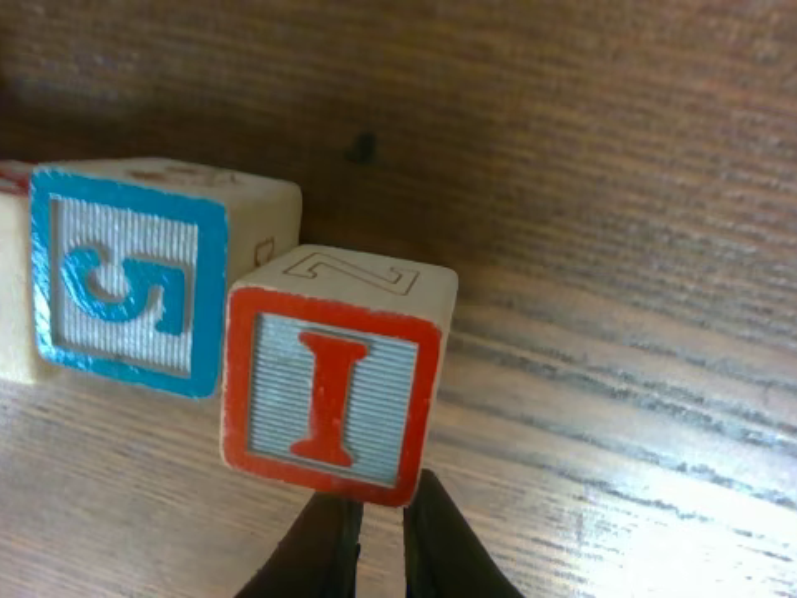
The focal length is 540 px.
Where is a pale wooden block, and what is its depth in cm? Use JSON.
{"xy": [341, 313], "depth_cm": 6.9}
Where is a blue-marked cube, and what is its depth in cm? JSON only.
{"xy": [156, 226], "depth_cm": 7.2}
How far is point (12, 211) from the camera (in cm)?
7.5
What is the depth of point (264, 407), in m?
0.074
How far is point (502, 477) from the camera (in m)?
0.107
